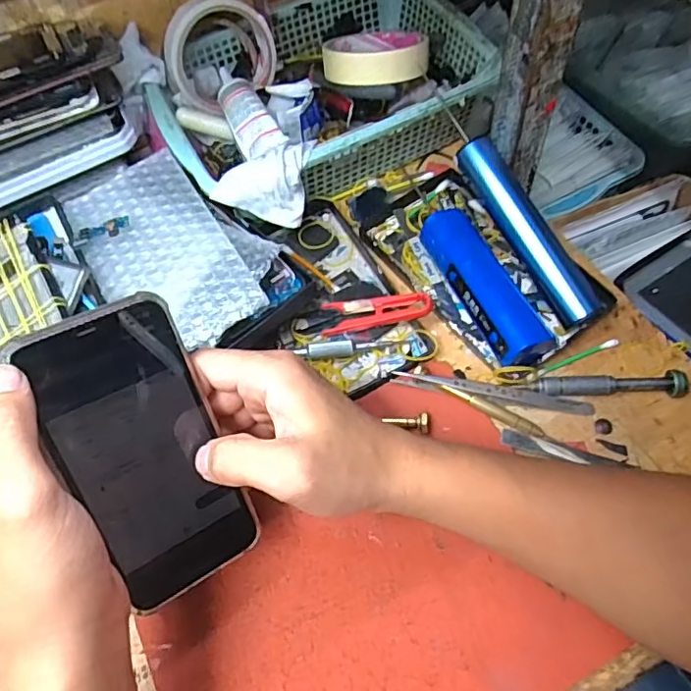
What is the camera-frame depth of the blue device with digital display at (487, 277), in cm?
40.6
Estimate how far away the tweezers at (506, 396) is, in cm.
37.1
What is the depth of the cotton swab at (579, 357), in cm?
39.0
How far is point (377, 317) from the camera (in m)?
0.40
